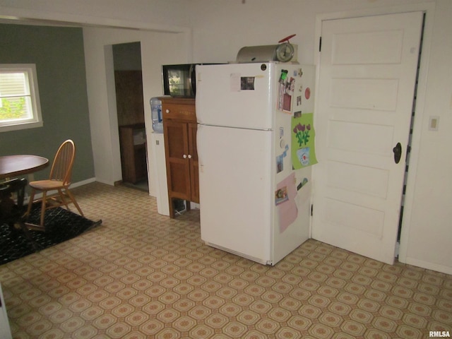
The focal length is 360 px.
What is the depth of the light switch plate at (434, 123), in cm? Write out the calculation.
Edges: (434, 116), (433, 130)
Real size: about 11.4 cm
Size in the image = sqrt((434 - 433)^2 + (130 - 116)^2) = 14 px
Distance = focal length * real size / size in the image = 360 * 11.4 / 14 = 293.1 cm
